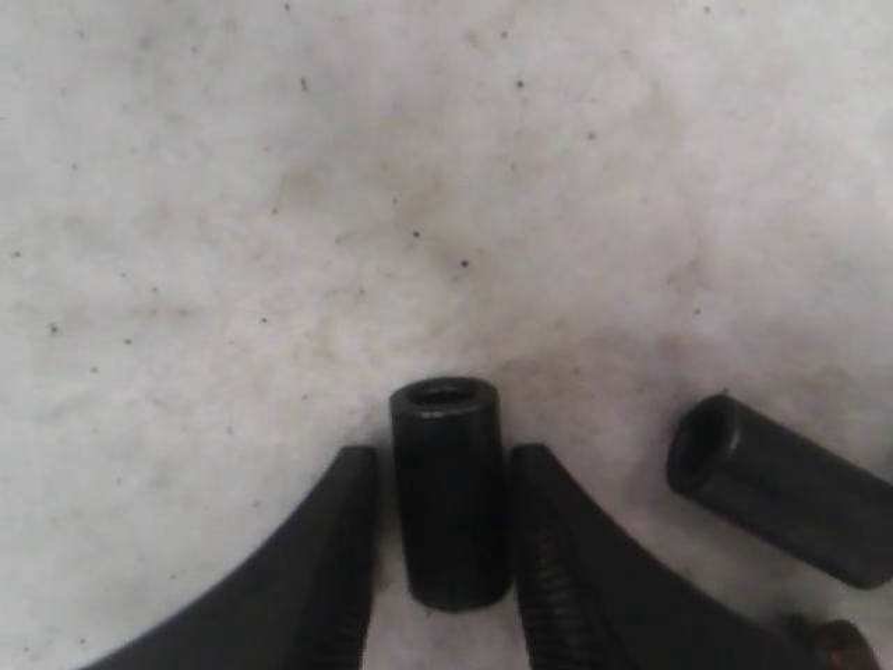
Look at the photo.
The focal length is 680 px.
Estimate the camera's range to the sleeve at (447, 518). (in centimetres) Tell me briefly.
Seen from the camera, the sleeve at (447, 518) lies at a depth of 10.5 centimetres.
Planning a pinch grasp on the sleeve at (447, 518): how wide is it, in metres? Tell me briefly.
In reality, the sleeve at (447, 518) is 0.017 metres wide.
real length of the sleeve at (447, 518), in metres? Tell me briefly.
The length of the sleeve at (447, 518) is about 0.037 metres.
